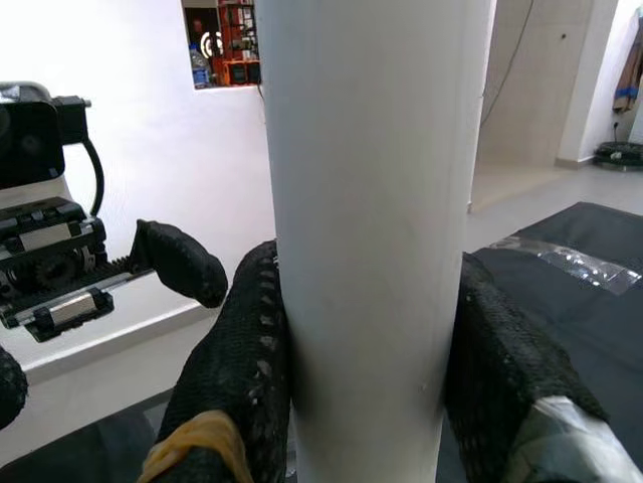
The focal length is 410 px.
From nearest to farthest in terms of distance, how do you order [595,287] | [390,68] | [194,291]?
[390,68]
[194,291]
[595,287]

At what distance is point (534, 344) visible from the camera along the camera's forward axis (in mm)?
61

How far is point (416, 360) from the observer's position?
0.067 metres

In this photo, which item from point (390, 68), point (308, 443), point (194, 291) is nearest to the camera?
point (390, 68)

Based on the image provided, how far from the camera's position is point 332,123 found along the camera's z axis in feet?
0.182

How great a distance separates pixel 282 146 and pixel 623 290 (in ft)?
1.861

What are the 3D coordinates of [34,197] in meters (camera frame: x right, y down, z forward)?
(-0.145, -0.021, 0.201)

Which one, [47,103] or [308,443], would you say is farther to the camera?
[47,103]

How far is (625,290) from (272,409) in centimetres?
56.6

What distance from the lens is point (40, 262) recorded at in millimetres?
199

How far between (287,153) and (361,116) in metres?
0.012

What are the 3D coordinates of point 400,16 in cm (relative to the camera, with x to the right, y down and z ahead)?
(0.9, -2.8, 5.1)

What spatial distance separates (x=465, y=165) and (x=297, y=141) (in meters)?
0.025

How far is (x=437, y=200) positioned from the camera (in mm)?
59

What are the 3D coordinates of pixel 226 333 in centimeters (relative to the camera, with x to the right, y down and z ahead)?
(-1.6, 1.5, 6.4)

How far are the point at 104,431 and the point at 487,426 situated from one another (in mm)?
331

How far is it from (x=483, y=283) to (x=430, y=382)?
20 millimetres

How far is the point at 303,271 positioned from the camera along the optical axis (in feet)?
0.209

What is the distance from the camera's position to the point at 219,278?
18.7 centimetres

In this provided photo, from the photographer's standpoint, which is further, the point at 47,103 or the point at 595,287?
the point at 595,287

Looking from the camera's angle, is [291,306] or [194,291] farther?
[194,291]

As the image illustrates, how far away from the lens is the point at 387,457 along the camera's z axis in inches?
3.00

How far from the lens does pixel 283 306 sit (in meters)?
0.072
